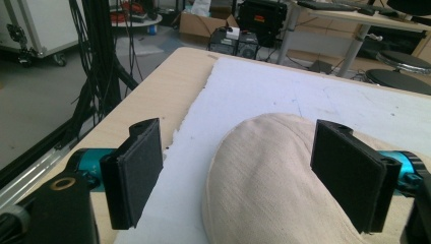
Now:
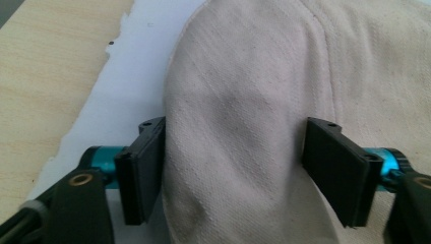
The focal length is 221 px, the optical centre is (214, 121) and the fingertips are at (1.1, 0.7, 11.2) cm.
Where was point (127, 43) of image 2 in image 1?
[177, 148]
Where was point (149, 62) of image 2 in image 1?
[193, 162]
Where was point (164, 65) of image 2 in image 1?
[203, 164]
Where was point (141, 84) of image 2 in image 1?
[187, 177]
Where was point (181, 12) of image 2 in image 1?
[213, 131]
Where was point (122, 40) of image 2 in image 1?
[174, 146]
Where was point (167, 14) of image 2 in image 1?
[203, 132]
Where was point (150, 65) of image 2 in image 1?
[193, 164]
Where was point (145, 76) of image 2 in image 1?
[190, 171]
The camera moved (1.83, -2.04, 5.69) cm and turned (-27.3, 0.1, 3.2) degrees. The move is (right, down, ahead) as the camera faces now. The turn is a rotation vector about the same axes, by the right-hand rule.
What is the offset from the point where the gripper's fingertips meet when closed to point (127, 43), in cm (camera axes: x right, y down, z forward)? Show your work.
Same point in image 1: (177, 148)
Lens distortion: small
Without the rotation = (177, 148) rotated by (27.3, -0.1, -3.2) degrees = (173, 41)
Disparity in x = 173 - 127 = 46 px
Pixels from centre = 173 - 214 = -41 px
Depth = (focal length * move right - pixels from centre * move ahead) / disparity = (221 * 1.83 - (-41) * 5.69) / 46 = (404.43 - (-233.29)) / 46 = 637.72 / 46 = 13.9 cm
Right of the camera = (x - centre x) * depth / focal length = (127 - 214) * 13.9 / 221 = -5.5 cm
Down from the camera = (y - centre y) * depth / focal length = (43 - 121) * 13.9 / 221 = -4.9 cm
From the fingertips = (right, down, depth) - fingertips = (-5.5, -4.9, 13.9) - (1.1, 0.7, 11.2) = (-6.6, -5.6, 2.7) cm
Would closing now pinch that exact spot? no
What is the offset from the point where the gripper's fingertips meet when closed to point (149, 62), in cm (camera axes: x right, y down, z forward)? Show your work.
Same point in image 1: (193, 162)
Lens distortion: small
Without the rotation = (193, 162) rotated by (27.3, -0.1, -3.2) degrees = (191, 56)
Disparity in x = 191 - 149 = 42 px
Pixels from centre = 191 - 214 = -23 px
Depth = (focal length * move right - pixels from centre * move ahead) / disparity = (221 * 1.83 - (-23) * 5.69) / 42 = (404.43 - (-130.87)) / 42 = 535.3 / 42 = 12.7 cm
Right of the camera = (x - centre x) * depth / focal length = (149 - 214) * 12.7 / 221 = -3.7 cm
Down from the camera = (y - centre y) * depth / focal length = (62 - 121) * 12.7 / 221 = -3.4 cm
From the fingertips = (right, down, depth) - fingertips = (-3.7, -3.4, 12.7) - (1.1, 0.7, 11.2) = (-4.8, -4.1, 1.5) cm
Would closing now pinch that exact spot? no
